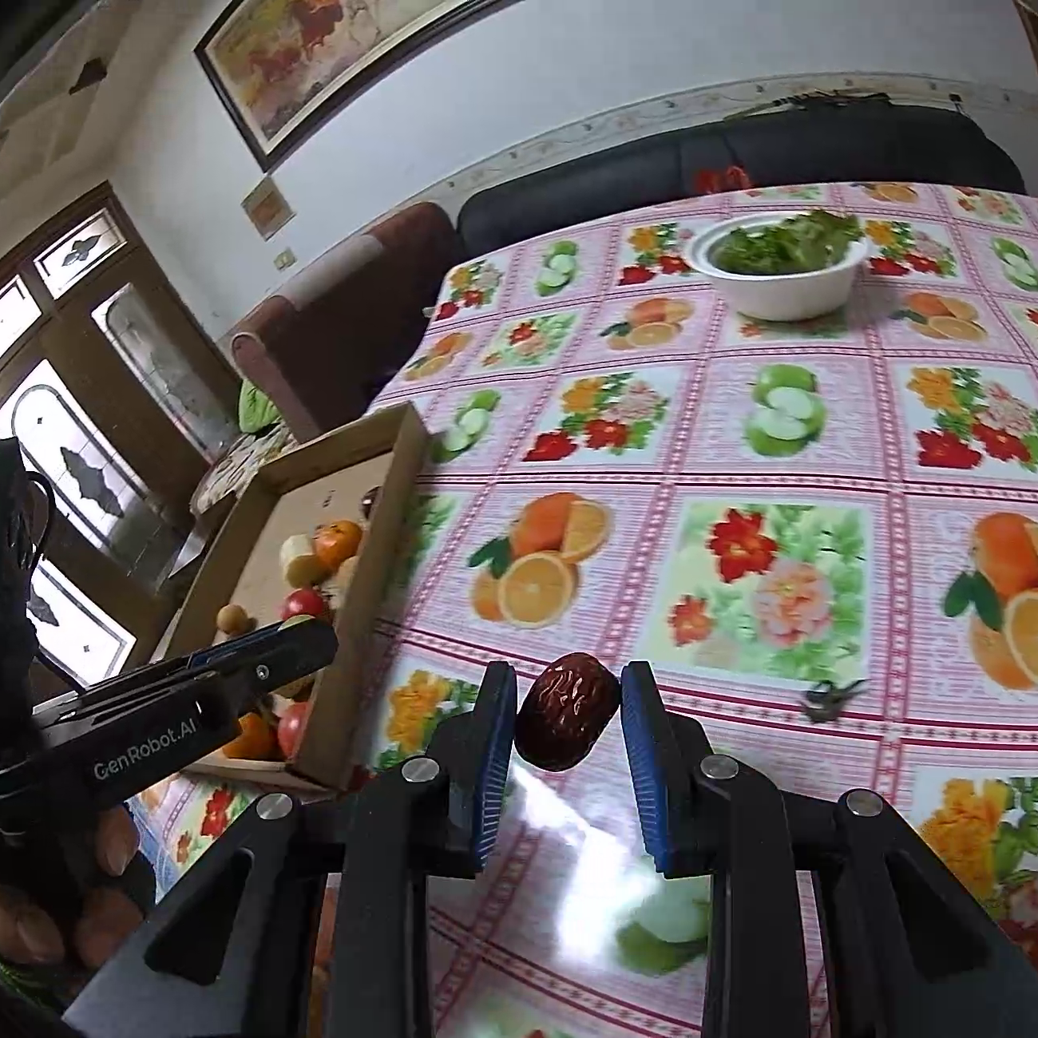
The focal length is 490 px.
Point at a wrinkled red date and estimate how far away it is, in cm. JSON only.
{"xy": [572, 700], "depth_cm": 11.7}
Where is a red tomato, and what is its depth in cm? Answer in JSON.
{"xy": [292, 723], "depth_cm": 21.3}
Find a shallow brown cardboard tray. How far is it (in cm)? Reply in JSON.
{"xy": [314, 485], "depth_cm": 42.9}
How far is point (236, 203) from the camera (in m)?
1.65
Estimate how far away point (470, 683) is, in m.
0.23
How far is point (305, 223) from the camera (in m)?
1.75
